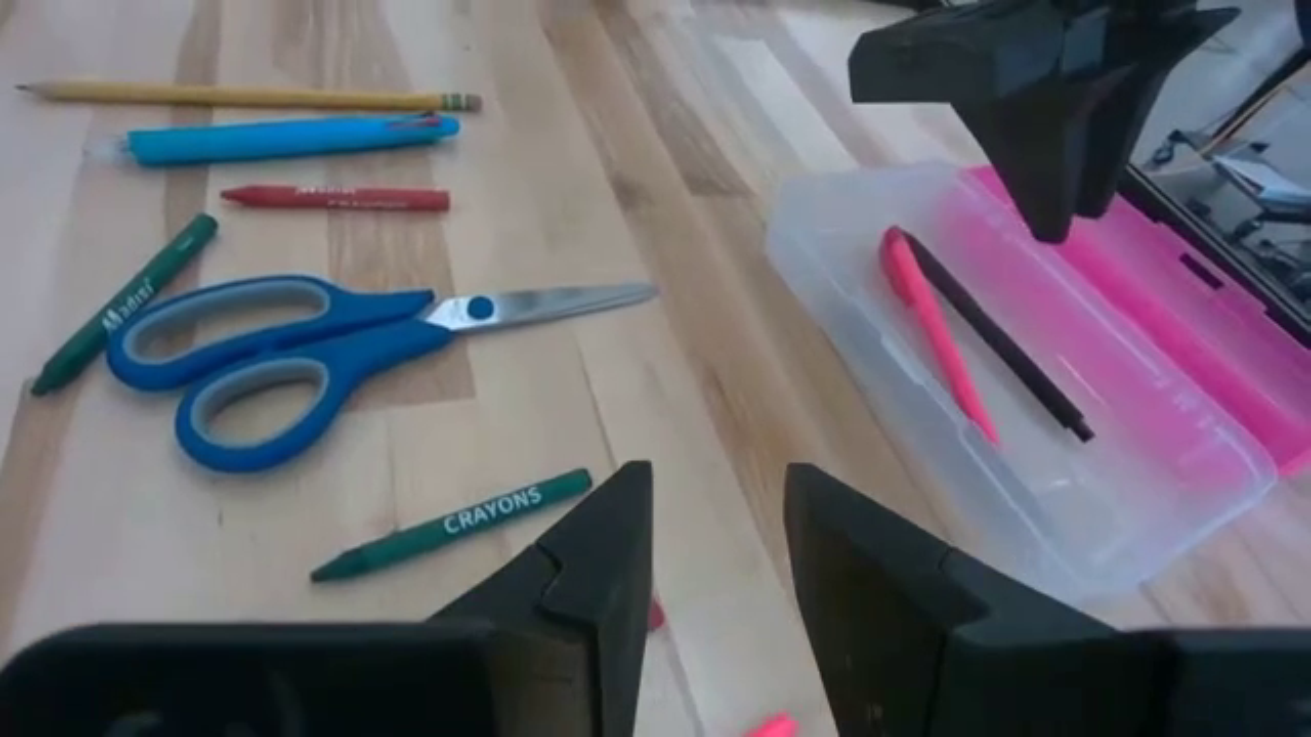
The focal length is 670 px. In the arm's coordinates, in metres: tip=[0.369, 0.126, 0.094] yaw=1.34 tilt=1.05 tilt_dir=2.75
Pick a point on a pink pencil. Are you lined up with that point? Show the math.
Pink pencil: pixel (898, 263)
Where the gripper would land if it went straight down: (592, 666)
Error right in the image ~ 0.144 m
Error up in the image ~ 0.203 m
Image right, in the arm's axes = (cos(yaw), sin(yaw)) = (cos(1.34), sin(1.34)) = (0.229, 0.973)
Image up, in the arm's axes = (-sin(yaw), cos(yaw)) = (-0.973, 0.229)
Move = error right * image right + error up * image up = 0.144 * (0.229, 0.973) + 0.203 * (-0.973, 0.229) = (-0.165, 0.187) m
Goal = tip + move = (0.369, 0.126) + (-0.165, 0.187) = (0.204, 0.313) m
Distance to move = sqrt((-0.165)**2 + 0.187**2) = 0.249 m
Lined up (within 0.02 m)? 0.249 >= 0.02, so no
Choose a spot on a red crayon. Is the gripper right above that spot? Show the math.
Red crayon: pixel (261, 195)
Where the gripper would land if it went straight down: (592, 666)
Error right in the image ~ -0.148 m
Error up in the image ~ 0.171 m
Image right, in the arm's axes = (cos(yaw), sin(yaw)) = (cos(1.34), sin(1.34)) = (0.229, 0.973)
Image up, in the arm's axes = (-sin(yaw), cos(yaw)) = (-0.973, 0.229)
Move = error right * image right + error up * image up = -0.148 * (0.229, 0.973) + 0.171 * (-0.973, 0.229) = (-0.200, -0.105) m
Goal = tip + move = (0.369, 0.126) + (-0.200, -0.105) = (0.169, 0.021) m
Distance to move = sqrt((-0.200)**2 + (-0.105)**2) = 0.226 m
Lined up (within 0.02 m)? 0.226 >= 0.02, so no
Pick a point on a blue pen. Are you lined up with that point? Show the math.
Blue pen: pixel (171, 146)
Where the gripper would land if it went straight down: (592, 666)
Error right in the image ~ -0.186 m
Error up in the image ~ 0.185 m
Image right, in the arm's axes = (cos(yaw), sin(yaw)) = (cos(1.34), sin(1.34)) = (0.229, 0.973)
Image up, in the arm's axes = (-sin(yaw), cos(yaw)) = (-0.973, 0.229)
Move = error right * image right + error up * image up = -0.186 * (0.229, 0.973) + 0.185 * (-0.973, 0.229) = (-0.223, -0.139) m
Goal = tip + move = (0.369, 0.126) + (-0.223, -0.139) = (0.146, -0.013) m
Distance to move = sqrt((-0.223)**2 + (-0.139)**2) = 0.263 m
Lined up (within 0.02 m)? 0.263 >= 0.02, so no
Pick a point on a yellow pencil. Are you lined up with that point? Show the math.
Yellow pencil: pixel (130, 93)
Where the gripper would land if it went straight down: (592, 666)
Error right in the image ~ -0.219 m
Error up in the image ~ 0.221 m
Image right, in the arm's axes = (cos(yaw), sin(yaw)) = (cos(1.34), sin(1.34)) = (0.229, 0.973)
Image up, in the arm's axes = (-sin(yaw), cos(yaw)) = (-0.973, 0.229)
Move = error right * image right + error up * image up = -0.219 * (0.229, 0.973) + 0.221 * (-0.973, 0.229) = (-0.265, -0.162) m
Goal = tip + move = (0.369, 0.126) + (-0.265, -0.162) = (0.104, -0.036) m
Distance to move = sqrt((-0.265)**2 + (-0.162)**2) = 0.311 m
Lined up (within 0.02 m)? 0.311 >= 0.02, so no
